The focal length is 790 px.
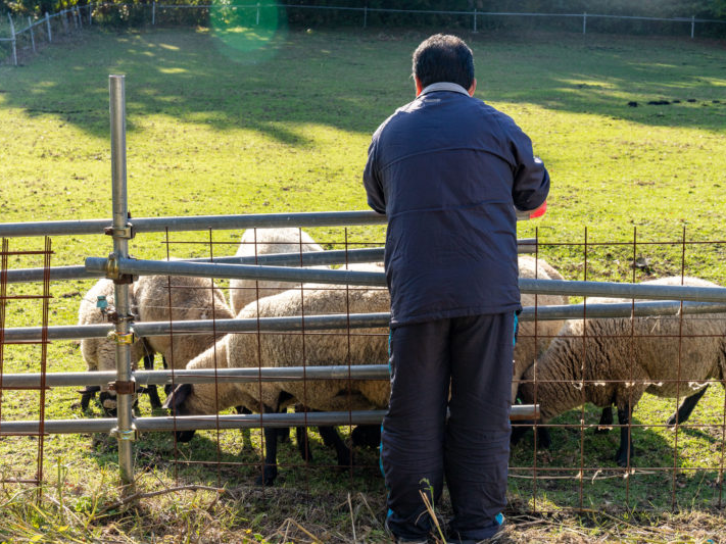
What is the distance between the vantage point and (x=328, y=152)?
16232 millimetres

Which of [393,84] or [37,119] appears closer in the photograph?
[37,119]

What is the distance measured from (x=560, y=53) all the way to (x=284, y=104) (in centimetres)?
1323

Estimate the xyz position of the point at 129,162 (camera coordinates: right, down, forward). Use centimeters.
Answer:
(-456, -213, 1549)

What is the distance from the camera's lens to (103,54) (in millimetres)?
26472

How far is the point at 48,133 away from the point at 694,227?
1352 cm

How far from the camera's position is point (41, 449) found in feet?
12.8

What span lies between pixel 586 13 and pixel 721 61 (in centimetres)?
757

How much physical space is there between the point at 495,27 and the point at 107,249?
1033 inches

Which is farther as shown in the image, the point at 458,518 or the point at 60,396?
the point at 60,396

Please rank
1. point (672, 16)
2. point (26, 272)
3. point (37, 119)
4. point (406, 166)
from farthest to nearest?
point (672, 16) > point (37, 119) > point (26, 272) > point (406, 166)

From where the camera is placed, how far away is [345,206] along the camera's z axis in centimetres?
1271

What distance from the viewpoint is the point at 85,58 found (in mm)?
25815

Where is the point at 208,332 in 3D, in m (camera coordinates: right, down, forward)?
(-0.87, 0.34, 4.47)

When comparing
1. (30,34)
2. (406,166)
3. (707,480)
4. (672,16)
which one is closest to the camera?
(406,166)

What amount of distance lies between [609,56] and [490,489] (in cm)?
2795

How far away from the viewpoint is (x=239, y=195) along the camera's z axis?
1313 centimetres

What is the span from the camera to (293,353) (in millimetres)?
5717

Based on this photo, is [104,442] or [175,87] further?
[175,87]

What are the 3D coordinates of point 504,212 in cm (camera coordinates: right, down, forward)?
(62, -26, 348)

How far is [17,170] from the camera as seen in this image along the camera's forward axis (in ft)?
48.4

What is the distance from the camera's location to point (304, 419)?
14.3ft

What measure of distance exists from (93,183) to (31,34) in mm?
15863
